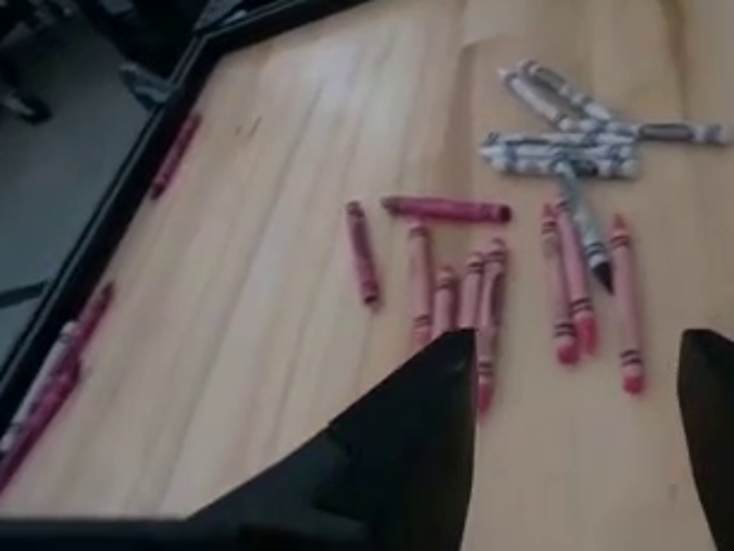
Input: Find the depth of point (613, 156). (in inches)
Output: 14.0
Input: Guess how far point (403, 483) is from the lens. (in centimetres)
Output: 6.5
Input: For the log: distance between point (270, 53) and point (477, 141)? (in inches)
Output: 11.1
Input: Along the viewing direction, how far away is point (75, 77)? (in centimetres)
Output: 371.1
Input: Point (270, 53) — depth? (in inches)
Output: 25.6
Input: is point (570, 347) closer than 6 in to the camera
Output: no
